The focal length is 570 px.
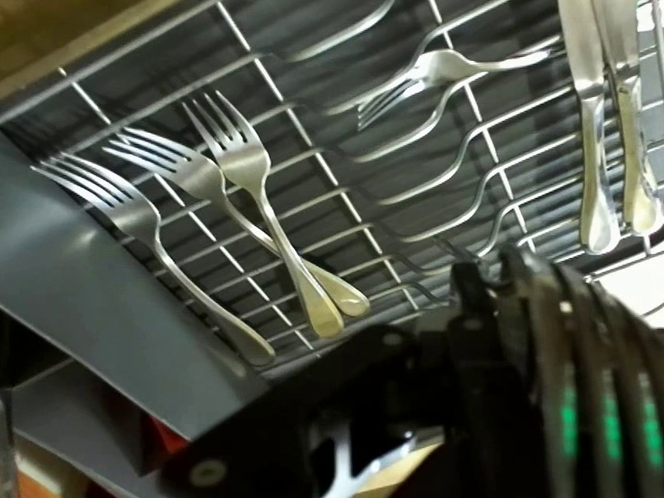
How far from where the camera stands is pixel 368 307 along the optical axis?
1.326 feet

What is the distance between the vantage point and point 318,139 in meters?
0.32

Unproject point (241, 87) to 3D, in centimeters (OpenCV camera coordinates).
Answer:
(-4.7, -8.5, 30.0)

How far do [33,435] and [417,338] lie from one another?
0.24 m

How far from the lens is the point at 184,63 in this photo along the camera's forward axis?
29.3 cm

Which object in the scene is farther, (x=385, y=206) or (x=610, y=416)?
(x=385, y=206)

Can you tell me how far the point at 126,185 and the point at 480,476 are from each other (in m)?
0.29

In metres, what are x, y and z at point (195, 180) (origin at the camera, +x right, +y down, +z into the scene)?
(-0.076, -0.039, 0.325)

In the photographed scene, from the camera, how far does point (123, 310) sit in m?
0.32

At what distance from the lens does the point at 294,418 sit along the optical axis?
0.316 feet

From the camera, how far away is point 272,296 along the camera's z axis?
397 mm

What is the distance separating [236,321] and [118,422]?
96 mm

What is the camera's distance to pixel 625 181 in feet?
1.07

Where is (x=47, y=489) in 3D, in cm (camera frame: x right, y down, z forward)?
(-18.6, 15.8, 39.5)

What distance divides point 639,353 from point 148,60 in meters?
0.27

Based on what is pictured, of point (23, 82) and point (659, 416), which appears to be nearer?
point (659, 416)

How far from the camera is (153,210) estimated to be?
0.34m

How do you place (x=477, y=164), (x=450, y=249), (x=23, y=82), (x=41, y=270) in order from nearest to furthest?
(x=23, y=82), (x=41, y=270), (x=477, y=164), (x=450, y=249)

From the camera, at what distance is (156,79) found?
0.30 metres

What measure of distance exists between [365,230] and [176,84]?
5.55 inches

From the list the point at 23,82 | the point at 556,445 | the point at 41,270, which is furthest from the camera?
the point at 41,270

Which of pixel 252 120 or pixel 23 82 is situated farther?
pixel 252 120

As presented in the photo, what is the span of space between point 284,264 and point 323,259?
0.03m
